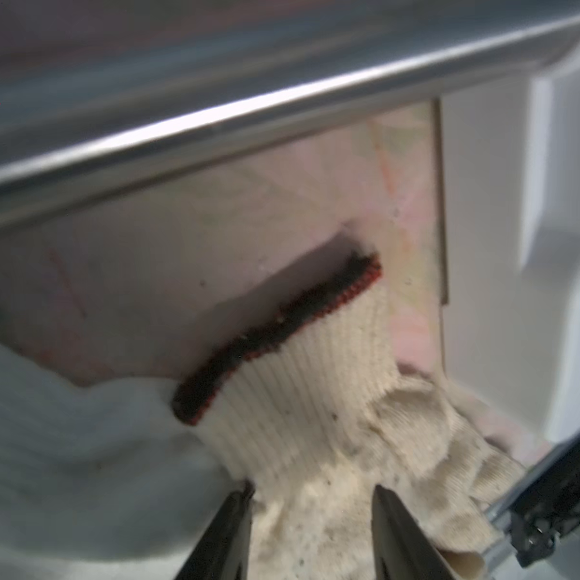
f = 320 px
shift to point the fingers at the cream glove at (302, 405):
2 millimeters left and 20 millimeters up
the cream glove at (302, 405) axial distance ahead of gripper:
13 millimeters
